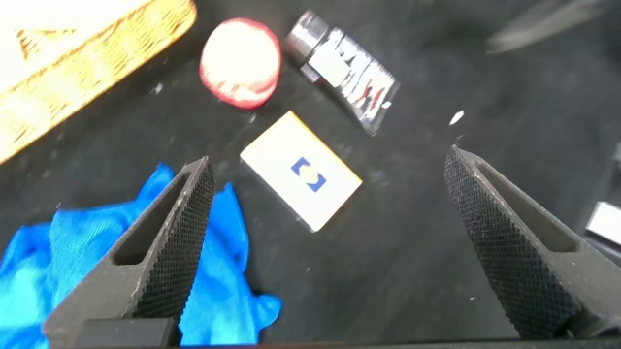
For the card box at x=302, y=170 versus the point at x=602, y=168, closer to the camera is the card box at x=302, y=170.
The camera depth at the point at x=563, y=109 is 39.8 centimeters.
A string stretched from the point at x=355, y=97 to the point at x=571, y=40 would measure 36.3 centimeters.
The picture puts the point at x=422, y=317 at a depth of 28.8 centimeters.
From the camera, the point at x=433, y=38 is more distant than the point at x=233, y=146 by 9.1 centimeters.
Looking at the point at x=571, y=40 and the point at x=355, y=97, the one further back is the point at x=571, y=40.
